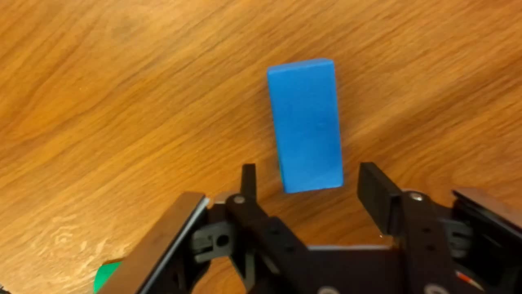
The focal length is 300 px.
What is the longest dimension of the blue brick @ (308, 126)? Around 0.068 m long.
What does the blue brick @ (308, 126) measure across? Maybe 0.032 m.
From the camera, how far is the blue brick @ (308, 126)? 0.152 m, roughly.
